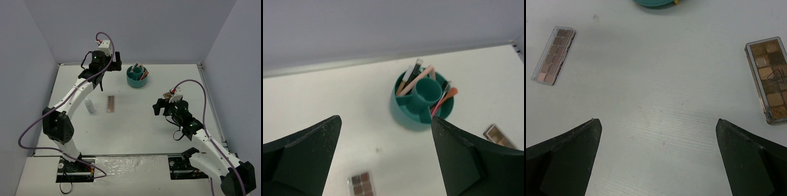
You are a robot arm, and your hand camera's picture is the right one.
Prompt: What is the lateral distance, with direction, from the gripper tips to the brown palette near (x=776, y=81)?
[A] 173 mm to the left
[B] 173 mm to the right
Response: B

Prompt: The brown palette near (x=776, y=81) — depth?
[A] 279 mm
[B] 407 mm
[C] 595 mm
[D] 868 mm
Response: A

